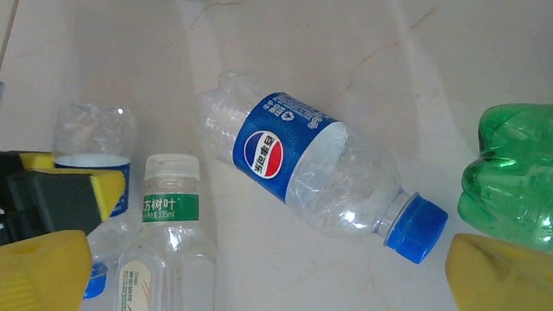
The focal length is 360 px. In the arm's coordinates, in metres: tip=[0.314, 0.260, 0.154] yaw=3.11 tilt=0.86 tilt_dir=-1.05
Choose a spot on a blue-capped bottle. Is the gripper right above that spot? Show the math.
Blue-capped bottle: pixel (337, 181)
Where the gripper would land: (376, 230)
Gap right in the picture ≈ -0.015 m
Gap up in the picture ≈ 0.024 m
Picture right, in the arm's axes = (cos(yaw), sin(yaw)) = (cos(3.11), sin(3.11)) = (-1.000, 0.032)
Picture up, in the arm's axes = (-sin(yaw), cos(yaw)) = (-0.032, -1.000)
Move = gap right × picture right + gap up × picture up = -0.015 × (-1.000, 0.032) + 0.024 × (-0.032, -1.000) = (0.014, -0.024) m
Target = tip + move = (0.314, 0.260) + (0.014, -0.024) = (0.328, 0.236) m
Length of the move = √(0.014² + (-0.024)²) = 0.028 m
Lined up (within 0.02 m)? 0.028 ≥ 0.02, so no
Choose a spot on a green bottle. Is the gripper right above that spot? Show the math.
Green bottle: pixel (510, 199)
Where the gripper would land: (376, 230)
Gap right in the picture ≈ 0.057 m
Gap up in the picture ≈ 0.014 m
Picture right, in the arm's axes = (cos(yaw), sin(yaw)) = (cos(3.11), sin(3.11)) = (-1.000, 0.032)
Picture up, in the arm's axes = (-sin(yaw), cos(yaw)) = (-0.032, -1.000)
Move = gap right × picture right + gap up × picture up = 0.057 × (-1.000, 0.032) + 0.014 × (-0.032, -1.000) = (-0.057, -0.012) m
Target = tip + move = (0.314, 0.260) + (-0.057, -0.012) = (0.257, 0.248) m
Length of the move = √((-0.057)² + (-0.012)²) = 0.058 m
Lined up (within 0.02 m)? 0.058 ≥ 0.02, so no
